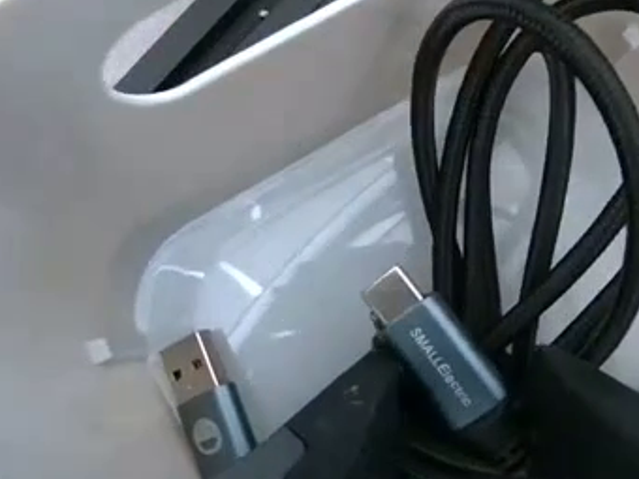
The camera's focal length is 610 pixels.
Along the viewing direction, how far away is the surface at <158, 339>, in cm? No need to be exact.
That's 13 centimeters.
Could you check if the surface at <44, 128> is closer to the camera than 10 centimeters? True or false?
True
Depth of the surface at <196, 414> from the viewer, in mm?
Around 120 millimeters.
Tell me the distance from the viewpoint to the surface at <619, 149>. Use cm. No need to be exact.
I'd say 9 centimeters.
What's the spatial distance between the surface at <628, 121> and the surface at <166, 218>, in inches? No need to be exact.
Around 3 inches.
